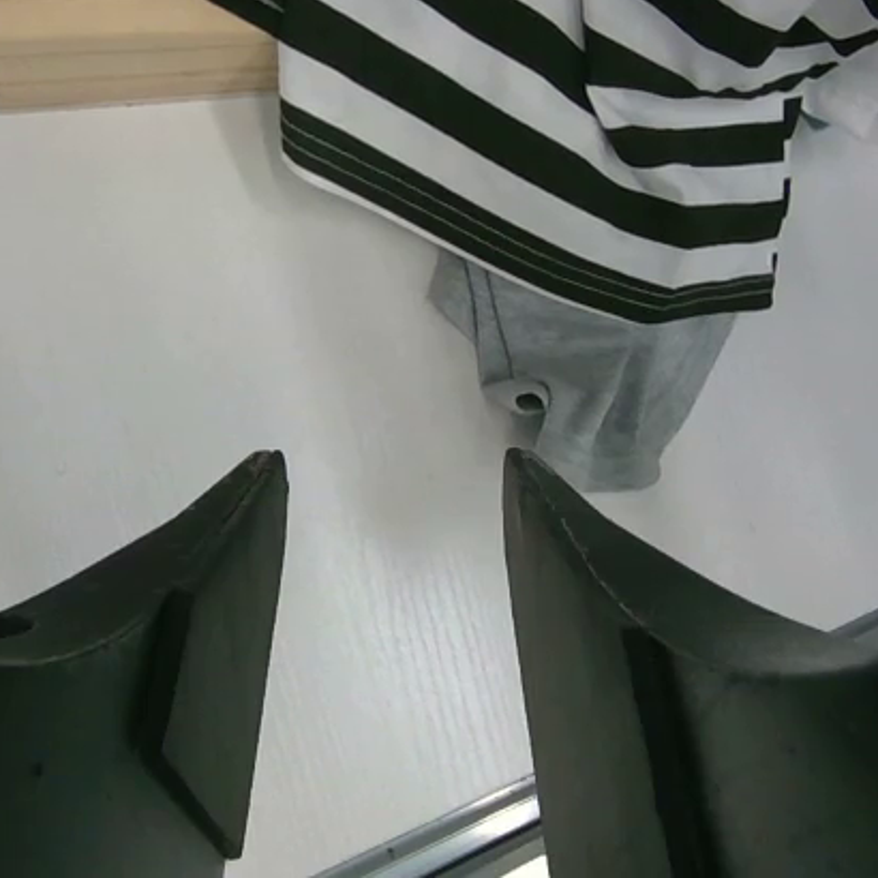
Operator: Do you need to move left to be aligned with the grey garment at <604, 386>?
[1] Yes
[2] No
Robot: 2
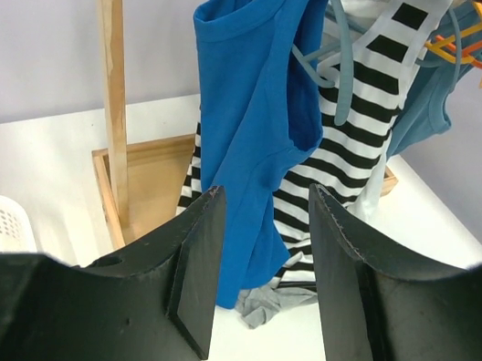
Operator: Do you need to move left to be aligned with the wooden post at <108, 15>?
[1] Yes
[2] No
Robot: 1
